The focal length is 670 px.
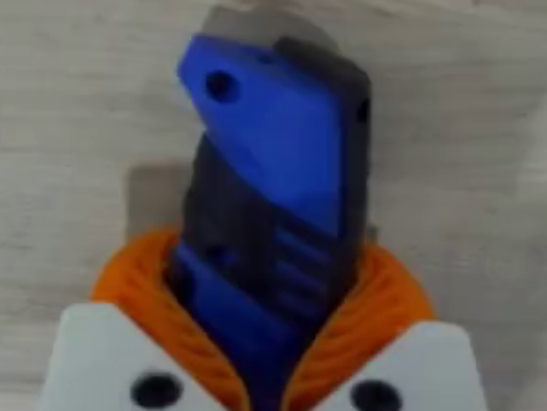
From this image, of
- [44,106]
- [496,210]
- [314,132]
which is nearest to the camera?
[314,132]

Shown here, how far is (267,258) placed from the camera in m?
0.167

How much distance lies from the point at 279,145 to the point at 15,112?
7.6 centimetres

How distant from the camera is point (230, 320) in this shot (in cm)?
17.1

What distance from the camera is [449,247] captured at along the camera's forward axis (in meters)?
0.211

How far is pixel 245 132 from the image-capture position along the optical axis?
16.1 cm

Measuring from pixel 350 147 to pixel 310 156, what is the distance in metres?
0.011

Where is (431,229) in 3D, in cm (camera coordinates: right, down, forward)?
(4.8, 0.7, 20.8)

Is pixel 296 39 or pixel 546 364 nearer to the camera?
pixel 296 39

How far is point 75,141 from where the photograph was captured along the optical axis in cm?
18.6

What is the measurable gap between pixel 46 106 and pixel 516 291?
0.157 meters

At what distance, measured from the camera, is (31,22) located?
170mm

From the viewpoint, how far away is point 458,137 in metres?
0.194

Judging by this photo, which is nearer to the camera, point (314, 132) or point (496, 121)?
point (314, 132)

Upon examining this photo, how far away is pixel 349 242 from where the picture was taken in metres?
0.169

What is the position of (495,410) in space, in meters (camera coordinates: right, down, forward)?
(0.080, 0.074, 0.245)

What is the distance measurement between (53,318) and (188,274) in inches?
2.65
